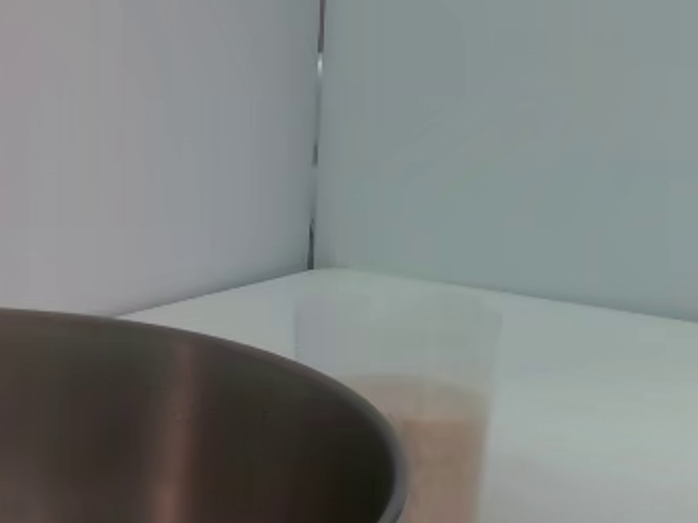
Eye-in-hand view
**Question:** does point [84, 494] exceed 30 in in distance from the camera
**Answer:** no

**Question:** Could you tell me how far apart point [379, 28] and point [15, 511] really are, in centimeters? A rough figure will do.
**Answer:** 59 cm

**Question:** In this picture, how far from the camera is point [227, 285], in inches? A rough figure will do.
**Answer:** 33 in

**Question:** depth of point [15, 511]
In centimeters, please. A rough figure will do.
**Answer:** 35 cm

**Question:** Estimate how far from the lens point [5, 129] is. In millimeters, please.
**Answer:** 647 mm

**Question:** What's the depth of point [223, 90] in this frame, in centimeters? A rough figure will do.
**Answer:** 80 cm

